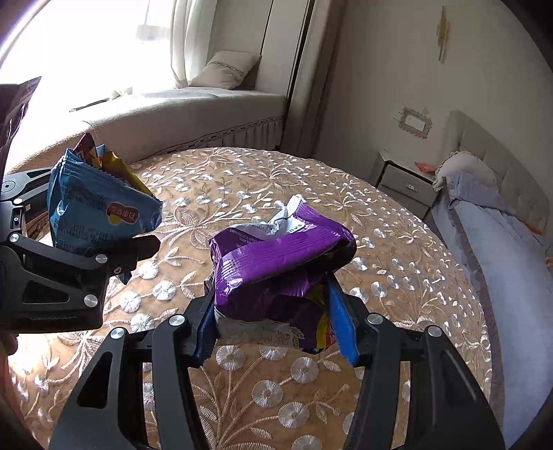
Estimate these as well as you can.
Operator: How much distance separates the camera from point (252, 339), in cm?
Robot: 8.9 centimetres
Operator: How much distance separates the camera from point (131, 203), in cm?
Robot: 10.0 centimetres
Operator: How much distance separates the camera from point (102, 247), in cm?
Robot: 8.8 centimetres
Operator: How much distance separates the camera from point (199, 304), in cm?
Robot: 8.6 centimetres
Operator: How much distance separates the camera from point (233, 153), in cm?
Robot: 47.3 centimetres
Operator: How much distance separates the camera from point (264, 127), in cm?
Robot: 101.9 centimetres
